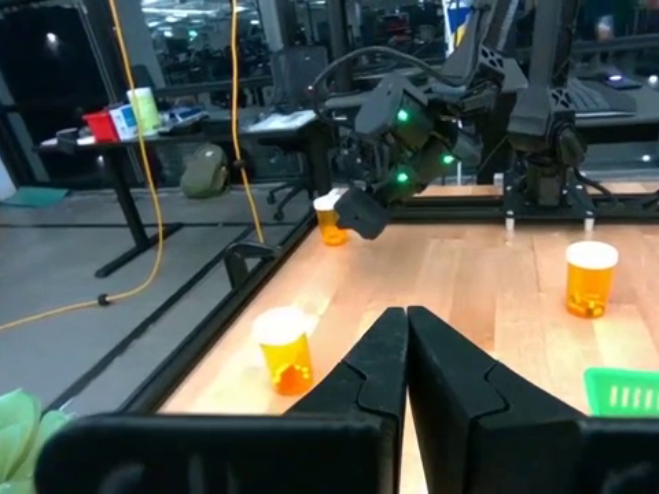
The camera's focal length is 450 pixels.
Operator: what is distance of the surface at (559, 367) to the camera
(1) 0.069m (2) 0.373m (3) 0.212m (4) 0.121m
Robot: 2
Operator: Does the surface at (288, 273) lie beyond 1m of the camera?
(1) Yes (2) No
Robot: 2
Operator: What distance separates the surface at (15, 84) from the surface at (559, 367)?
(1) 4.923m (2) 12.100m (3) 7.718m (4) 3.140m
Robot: 1
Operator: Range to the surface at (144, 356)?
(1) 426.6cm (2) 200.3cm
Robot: 2
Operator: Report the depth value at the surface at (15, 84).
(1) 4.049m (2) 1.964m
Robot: 1
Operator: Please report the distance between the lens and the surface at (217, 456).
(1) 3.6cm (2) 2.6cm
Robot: 1
